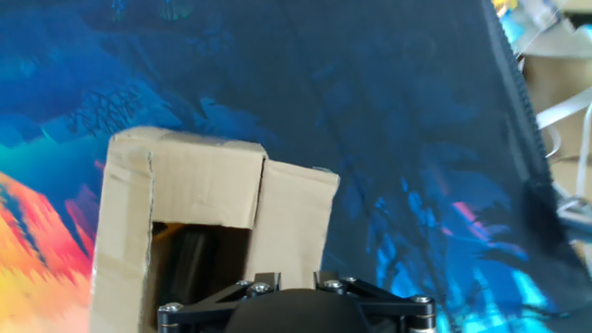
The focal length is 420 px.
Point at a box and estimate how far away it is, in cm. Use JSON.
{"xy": [196, 183], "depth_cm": 29.9}
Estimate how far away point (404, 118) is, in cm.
46.1
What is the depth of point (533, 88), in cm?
109.4
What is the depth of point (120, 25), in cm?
41.1
